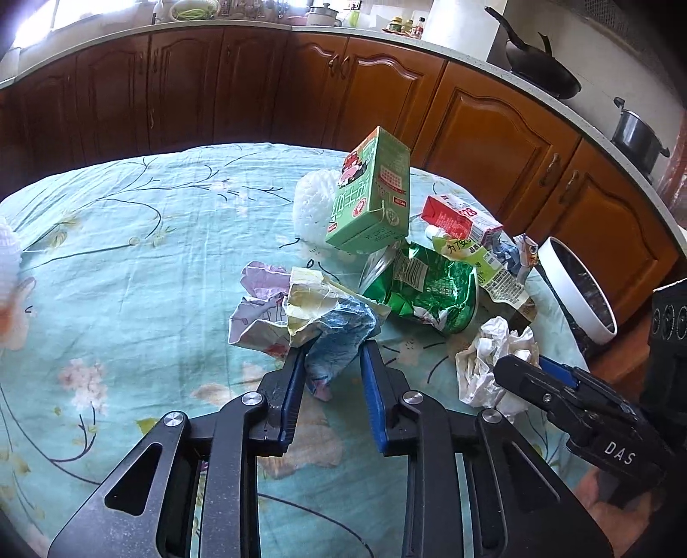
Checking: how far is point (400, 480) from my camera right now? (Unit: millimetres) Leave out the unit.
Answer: 108
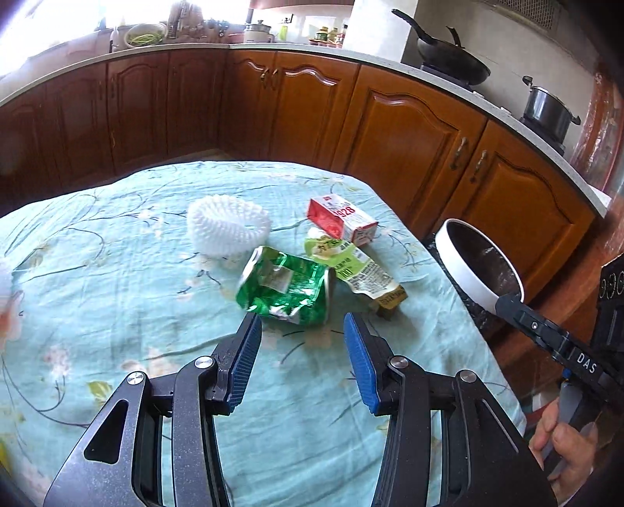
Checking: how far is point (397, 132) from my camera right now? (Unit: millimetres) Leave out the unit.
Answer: 654
